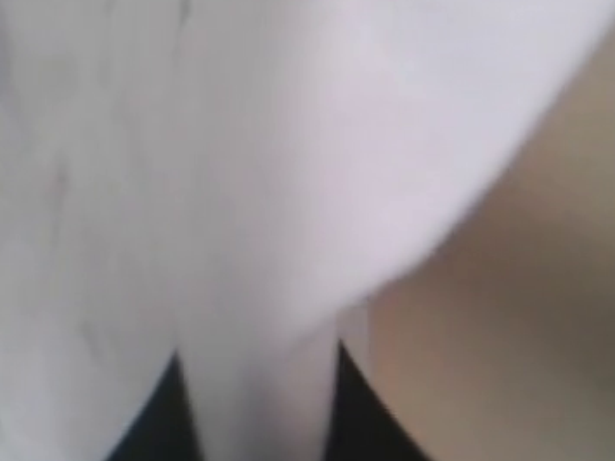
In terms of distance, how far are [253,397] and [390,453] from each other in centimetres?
1.9

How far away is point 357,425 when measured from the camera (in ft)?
0.296

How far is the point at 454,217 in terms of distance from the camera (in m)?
0.142

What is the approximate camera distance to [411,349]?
0.154 meters

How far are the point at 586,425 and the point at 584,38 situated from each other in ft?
0.180

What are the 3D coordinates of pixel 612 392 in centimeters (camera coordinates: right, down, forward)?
(4.2, 2.2, 12.4)

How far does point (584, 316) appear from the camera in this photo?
0.414 feet

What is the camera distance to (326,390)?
9.8 cm

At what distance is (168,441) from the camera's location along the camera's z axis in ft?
0.287

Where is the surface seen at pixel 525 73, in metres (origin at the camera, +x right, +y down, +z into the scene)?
(0.033, -0.024, 0.129)

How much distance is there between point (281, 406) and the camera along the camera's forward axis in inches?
3.80

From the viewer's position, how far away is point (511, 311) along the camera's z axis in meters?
0.136

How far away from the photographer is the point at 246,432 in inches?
3.70

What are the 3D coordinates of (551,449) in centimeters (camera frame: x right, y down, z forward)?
(3.6, 3.2, 13.4)
